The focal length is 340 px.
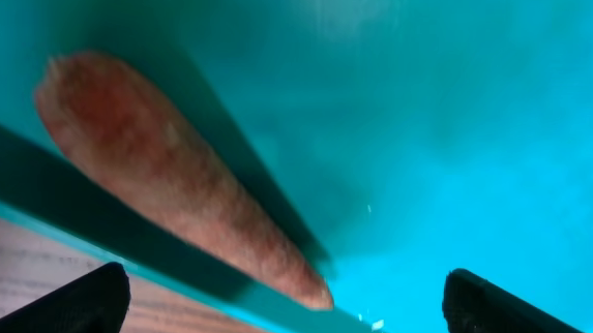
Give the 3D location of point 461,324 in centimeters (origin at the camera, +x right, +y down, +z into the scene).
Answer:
(4.3, 4.1, 8.8)

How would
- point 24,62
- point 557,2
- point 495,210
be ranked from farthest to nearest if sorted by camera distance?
point 495,210, point 557,2, point 24,62

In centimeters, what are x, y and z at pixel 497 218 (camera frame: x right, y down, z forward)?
(9.2, 2.4, 15.5)

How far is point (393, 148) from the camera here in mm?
123

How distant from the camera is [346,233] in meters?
0.139

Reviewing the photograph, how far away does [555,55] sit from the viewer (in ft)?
0.391

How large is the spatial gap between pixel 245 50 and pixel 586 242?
202mm

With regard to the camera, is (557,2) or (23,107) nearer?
(23,107)

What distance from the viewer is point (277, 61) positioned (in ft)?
0.325

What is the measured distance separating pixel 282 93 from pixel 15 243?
103mm

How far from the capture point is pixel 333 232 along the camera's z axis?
0.137m

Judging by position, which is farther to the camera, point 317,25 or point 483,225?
point 483,225

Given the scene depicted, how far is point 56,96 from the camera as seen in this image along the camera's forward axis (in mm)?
73

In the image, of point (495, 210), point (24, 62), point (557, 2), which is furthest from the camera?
point (495, 210)

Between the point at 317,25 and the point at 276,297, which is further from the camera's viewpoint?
the point at 276,297

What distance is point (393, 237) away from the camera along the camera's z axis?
146 millimetres

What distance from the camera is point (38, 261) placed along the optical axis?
4.55 inches

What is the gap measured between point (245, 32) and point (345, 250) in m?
0.096

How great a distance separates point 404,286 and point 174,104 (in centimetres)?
13.5

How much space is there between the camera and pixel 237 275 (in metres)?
0.131

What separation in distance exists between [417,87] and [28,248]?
14.4cm

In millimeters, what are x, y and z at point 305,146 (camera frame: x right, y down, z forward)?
(3, -7, 115)

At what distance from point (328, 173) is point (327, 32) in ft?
0.159
